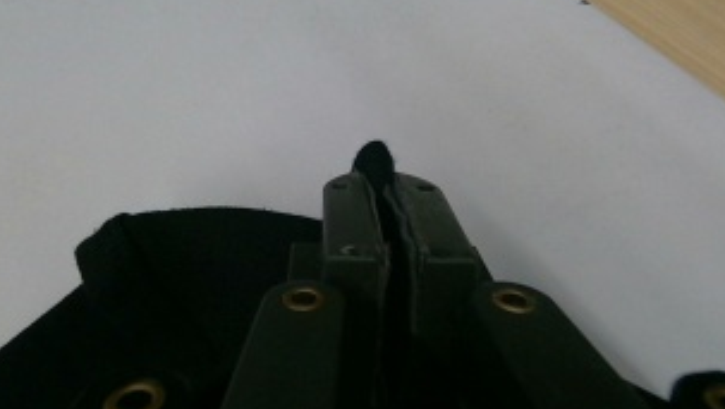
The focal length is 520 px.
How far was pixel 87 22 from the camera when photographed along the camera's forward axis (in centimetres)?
22.5

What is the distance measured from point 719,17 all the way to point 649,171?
10.9 centimetres

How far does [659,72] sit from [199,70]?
6.99 inches

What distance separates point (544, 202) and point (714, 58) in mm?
118

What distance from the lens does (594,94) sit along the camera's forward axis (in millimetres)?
194

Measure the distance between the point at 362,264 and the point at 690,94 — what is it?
16.8cm

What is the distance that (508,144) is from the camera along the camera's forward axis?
0.614 ft

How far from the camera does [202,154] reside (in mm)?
191

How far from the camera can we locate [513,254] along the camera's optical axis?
17.0 centimetres

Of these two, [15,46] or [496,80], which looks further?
[15,46]

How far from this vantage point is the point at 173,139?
195 millimetres

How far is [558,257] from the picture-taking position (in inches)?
6.65

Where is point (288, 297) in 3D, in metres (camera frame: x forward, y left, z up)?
(0.074, 0.011, -0.013)

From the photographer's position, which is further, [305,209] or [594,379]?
[305,209]

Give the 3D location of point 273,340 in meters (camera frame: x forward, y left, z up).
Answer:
(0.064, 0.011, -0.017)

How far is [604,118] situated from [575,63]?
0.03 m

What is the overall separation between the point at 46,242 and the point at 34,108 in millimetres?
65

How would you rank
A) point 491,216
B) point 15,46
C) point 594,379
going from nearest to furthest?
point 594,379 < point 491,216 < point 15,46

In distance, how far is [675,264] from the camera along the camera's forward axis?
166 millimetres

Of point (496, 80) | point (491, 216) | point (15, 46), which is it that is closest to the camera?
point (491, 216)

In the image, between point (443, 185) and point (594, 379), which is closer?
point (594, 379)

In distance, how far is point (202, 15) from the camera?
0.730ft

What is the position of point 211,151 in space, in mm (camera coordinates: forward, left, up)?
(192, 57, 20)
